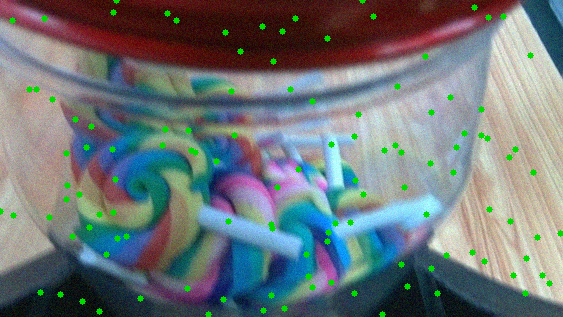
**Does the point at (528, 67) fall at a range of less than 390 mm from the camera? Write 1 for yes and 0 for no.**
1

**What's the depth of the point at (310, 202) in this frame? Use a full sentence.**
The distance from the camera to the point at (310, 202) is 75 mm.

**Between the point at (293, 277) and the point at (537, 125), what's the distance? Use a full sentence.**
The distance from the point at (293, 277) to the point at (537, 125) is 176 mm.

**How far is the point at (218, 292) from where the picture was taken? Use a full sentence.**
The camera sees the point at (218, 292) at a depth of 69 mm.

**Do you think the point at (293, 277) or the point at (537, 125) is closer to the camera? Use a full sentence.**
In the depth comparison of the point at (293, 277) and the point at (537, 125), the closer one is the point at (293, 277).

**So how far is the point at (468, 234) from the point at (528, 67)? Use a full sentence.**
Taking depth into account, the point at (468, 234) and the point at (528, 67) are 113 mm apart.

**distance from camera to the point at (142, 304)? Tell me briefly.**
The point at (142, 304) is at a depth of 74 mm.

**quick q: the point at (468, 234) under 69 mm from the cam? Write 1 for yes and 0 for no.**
0

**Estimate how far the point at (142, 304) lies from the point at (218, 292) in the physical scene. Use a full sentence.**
A straight line from the point at (218, 292) to the point at (142, 304) would be 16 mm long.

